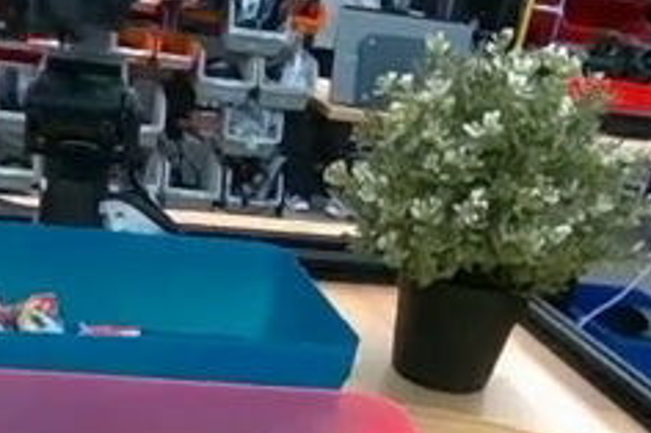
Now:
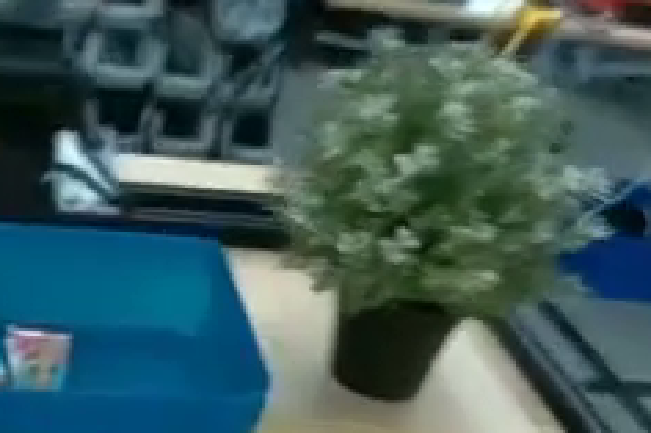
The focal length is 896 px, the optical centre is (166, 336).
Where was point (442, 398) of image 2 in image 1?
[508, 392]
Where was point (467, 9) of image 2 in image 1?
hidden
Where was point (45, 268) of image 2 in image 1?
[112, 273]
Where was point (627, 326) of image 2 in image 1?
hidden
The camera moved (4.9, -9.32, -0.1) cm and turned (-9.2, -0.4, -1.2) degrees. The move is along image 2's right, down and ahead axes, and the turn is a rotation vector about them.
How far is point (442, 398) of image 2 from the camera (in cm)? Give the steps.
Match in image 1: (508, 392)
Lens distortion: small
With the camera's turn undone = (508, 392) rotated by (9.2, 0.4, 1.2) degrees = (516, 255)
Parallax in y = 255 - 398 = -143 px
Pixels from centre = 255 - 336 = -81 px
Depth = (focal length · move down - pixels from centre · move ahead) / parallax = (896 · (-9.32) - (-81) · (-0.1)) / (-143) = (-8350.72 - 8.1) / (-143) = -8358.82 / (-143) = 58.5 cm
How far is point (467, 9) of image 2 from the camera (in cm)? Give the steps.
Match in image 1: hidden, so can't triangulate
Depth by eye ≈ 220.1 cm
